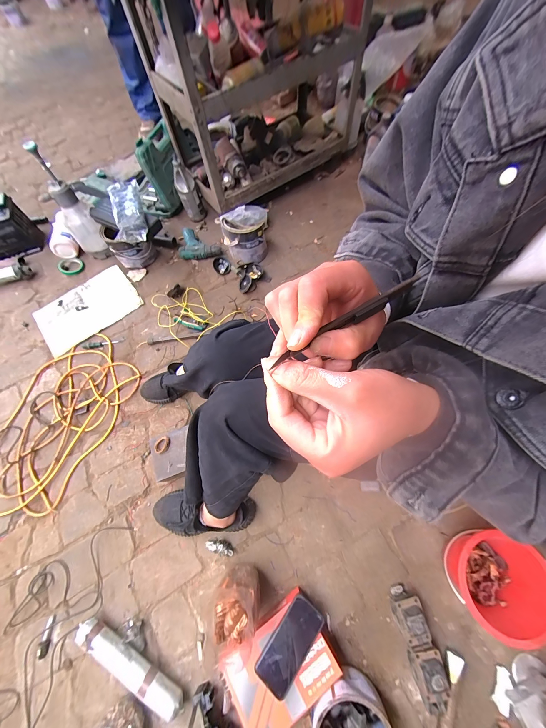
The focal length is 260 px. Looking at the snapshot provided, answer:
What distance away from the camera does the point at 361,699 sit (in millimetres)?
484

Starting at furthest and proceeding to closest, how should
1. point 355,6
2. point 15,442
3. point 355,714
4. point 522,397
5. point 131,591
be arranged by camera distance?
1. point 355,6
2. point 15,442
3. point 131,591
4. point 355,714
5. point 522,397

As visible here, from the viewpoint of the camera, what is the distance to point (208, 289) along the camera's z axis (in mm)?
986

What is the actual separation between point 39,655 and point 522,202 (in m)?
1.127

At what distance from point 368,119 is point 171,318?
1484 millimetres

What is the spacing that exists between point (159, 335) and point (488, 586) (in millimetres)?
1110

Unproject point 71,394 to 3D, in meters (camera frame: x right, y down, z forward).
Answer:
(-0.653, 0.099, 0.830)

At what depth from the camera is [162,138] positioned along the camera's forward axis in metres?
0.968

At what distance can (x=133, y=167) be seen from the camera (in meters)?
1.133

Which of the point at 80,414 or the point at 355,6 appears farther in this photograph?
the point at 355,6

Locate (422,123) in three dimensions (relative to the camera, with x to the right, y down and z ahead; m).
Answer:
(0.140, -0.226, 0.240)

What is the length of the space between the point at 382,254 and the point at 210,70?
3.345 feet

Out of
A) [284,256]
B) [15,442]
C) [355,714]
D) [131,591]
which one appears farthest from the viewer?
[284,256]

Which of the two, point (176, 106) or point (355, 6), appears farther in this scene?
point (355, 6)

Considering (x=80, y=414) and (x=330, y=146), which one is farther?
(x=330, y=146)

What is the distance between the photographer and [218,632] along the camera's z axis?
51.0 cm

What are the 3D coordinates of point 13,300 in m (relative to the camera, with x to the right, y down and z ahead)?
(-0.984, -0.240, 0.971)

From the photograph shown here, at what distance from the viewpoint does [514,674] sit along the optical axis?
53.7 centimetres

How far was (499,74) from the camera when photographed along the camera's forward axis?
15.8cm

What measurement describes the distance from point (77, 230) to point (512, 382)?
1242mm

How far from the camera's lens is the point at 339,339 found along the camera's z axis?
0.179 m

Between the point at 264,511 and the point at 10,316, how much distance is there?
1.144 meters

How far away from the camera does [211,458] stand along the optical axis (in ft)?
1.252
